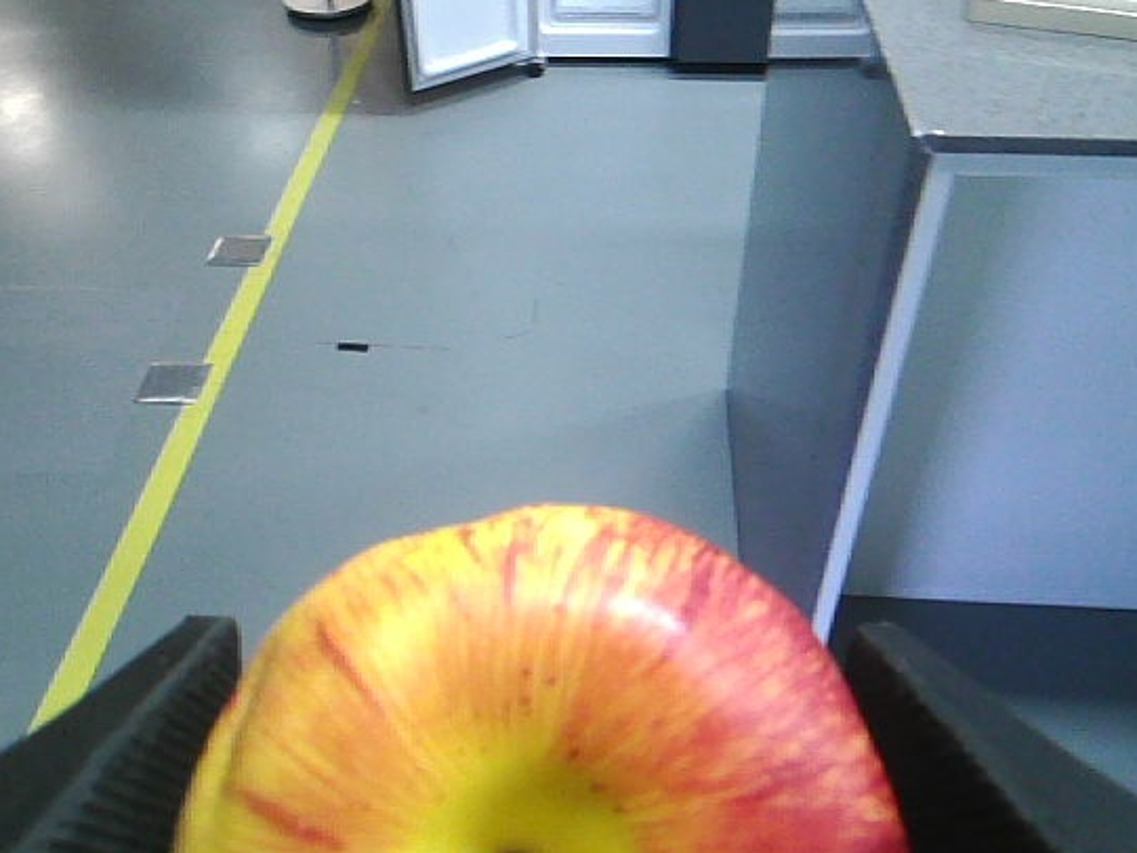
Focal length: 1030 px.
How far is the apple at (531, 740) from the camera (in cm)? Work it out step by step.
Real size ~ 5.9 cm
Opposite edges: (211, 740), (869, 740)
Size in pixels = 869 - 211 = 658 px
Depth = focal length * real size / size in pixels = 1030 * 5.9 / 658 = 9.2 cm
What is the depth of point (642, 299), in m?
2.12
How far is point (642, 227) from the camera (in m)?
2.31
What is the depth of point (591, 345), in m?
2.02
